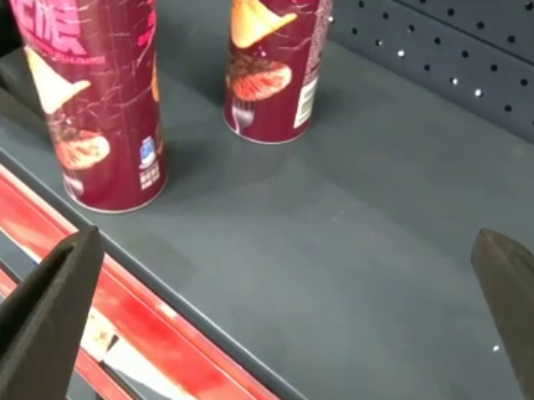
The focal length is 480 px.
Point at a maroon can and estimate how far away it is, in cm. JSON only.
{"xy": [89, 33], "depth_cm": 20.0}
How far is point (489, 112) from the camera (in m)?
0.381
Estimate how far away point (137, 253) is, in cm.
27.8
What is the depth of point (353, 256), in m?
0.289
